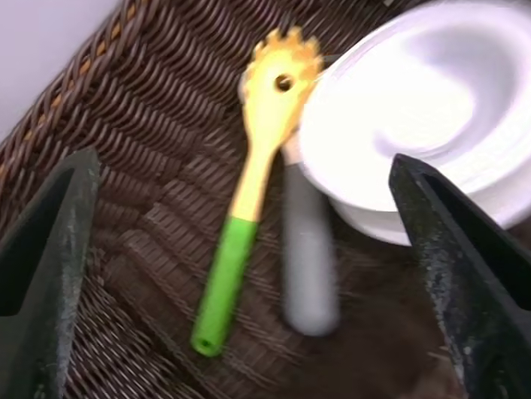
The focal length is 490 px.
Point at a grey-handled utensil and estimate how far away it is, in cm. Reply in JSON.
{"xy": [308, 266], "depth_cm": 23.6}
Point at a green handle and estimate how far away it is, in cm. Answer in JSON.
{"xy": [226, 281], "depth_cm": 25.8}
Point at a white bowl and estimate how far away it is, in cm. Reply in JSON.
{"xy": [448, 107], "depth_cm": 20.1}
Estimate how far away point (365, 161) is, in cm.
20.6
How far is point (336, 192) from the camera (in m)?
0.193
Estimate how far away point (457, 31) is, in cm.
20.5
